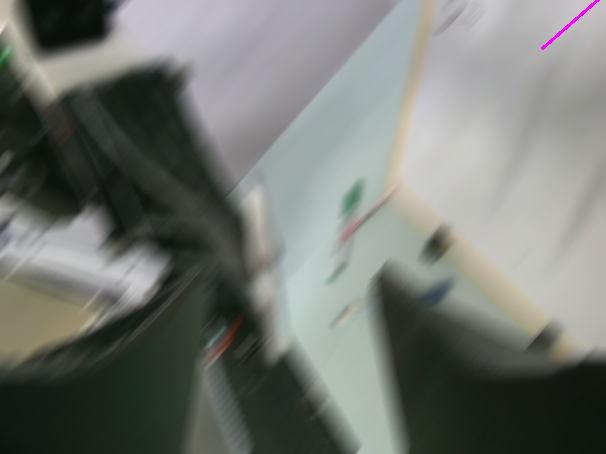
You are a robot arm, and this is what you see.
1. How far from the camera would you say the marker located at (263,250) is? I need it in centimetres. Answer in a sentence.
The camera sees the marker located at (263,250) at a depth of 18.7 centimetres.
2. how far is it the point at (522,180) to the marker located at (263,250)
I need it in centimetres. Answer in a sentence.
The vector from the point at (522,180) to the marker located at (263,250) has a length of 27.5 centimetres.
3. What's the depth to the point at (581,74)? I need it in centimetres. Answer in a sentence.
From the lens, the point at (581,74) is about 29.4 centimetres away.
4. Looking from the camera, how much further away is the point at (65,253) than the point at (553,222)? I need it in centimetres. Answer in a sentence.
The depth gap between the point at (553,222) and the farther point at (65,253) is 16.6 centimetres.
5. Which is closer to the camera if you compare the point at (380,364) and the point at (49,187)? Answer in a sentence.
Of the two, the point at (380,364) and the point at (49,187), the one nearest the camera is the point at (49,187).
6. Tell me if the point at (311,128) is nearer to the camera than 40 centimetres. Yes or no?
no
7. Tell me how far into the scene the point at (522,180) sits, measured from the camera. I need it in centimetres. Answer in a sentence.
The photo places the point at (522,180) at a depth of 35.8 centimetres.
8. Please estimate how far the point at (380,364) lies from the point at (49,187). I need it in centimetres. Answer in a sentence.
The straight-line distance between the point at (380,364) and the point at (49,187) is 37.6 centimetres.
